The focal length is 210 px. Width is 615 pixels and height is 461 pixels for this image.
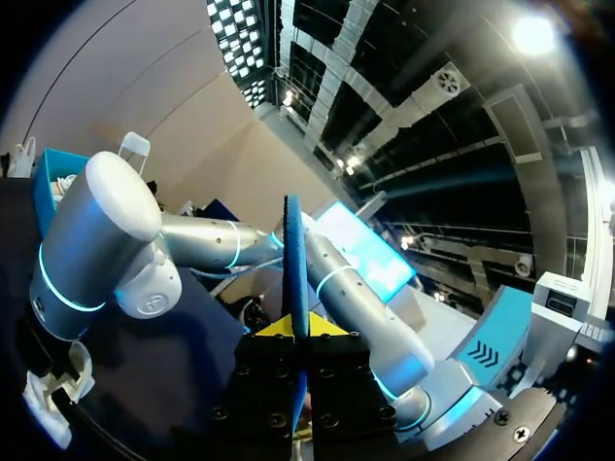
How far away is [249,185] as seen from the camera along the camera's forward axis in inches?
89.40

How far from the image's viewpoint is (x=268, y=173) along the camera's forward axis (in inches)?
90.07

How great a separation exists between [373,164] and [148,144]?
7.661m

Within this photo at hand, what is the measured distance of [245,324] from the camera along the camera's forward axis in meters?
1.490

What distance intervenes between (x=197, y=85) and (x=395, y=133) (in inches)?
218.70

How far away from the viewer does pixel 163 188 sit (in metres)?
2.147

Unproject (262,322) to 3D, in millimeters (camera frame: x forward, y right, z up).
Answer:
(1484, -352, -724)

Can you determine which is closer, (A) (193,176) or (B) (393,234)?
(A) (193,176)

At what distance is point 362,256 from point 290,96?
8822 millimetres

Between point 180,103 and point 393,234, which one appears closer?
point 180,103

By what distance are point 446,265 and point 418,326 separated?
662.9 cm

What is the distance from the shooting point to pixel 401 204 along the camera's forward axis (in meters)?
7.811

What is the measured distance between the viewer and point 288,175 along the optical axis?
7.506 feet

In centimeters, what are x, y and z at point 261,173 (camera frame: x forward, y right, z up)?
(228.7, -52.8, 66.1)

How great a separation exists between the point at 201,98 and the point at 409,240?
30.377 feet

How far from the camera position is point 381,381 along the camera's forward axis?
22.8cm

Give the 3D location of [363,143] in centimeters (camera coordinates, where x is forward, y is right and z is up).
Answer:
(690.7, 207.6, 320.5)

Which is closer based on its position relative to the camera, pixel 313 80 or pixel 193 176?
pixel 193 176

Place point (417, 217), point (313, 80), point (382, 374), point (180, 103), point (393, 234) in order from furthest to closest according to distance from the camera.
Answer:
1. point (393, 234)
2. point (417, 217)
3. point (313, 80)
4. point (180, 103)
5. point (382, 374)

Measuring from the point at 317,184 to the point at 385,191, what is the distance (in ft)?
22.138

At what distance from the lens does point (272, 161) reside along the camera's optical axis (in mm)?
2302

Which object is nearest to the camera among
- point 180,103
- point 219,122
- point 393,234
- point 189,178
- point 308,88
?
point 180,103

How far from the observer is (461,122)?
132.15 inches
